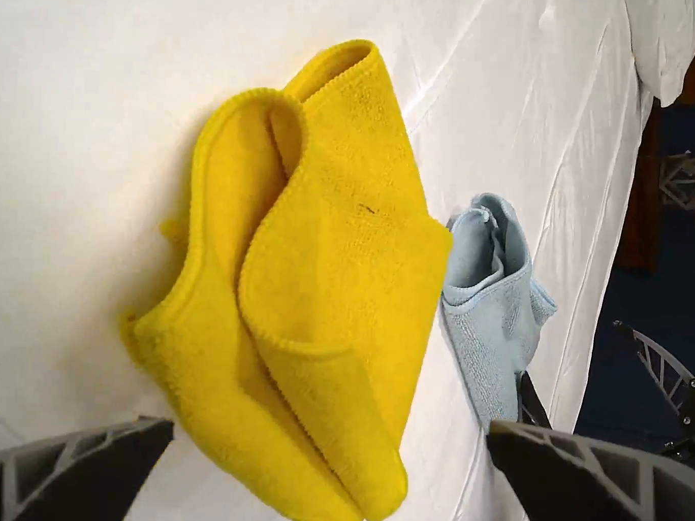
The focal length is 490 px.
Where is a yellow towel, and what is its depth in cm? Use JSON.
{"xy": [283, 344], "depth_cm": 13.1}
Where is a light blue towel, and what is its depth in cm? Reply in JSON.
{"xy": [495, 302], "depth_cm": 32.5}
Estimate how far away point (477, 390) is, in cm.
34.0
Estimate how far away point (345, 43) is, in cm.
18.5
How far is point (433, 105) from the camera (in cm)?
28.1
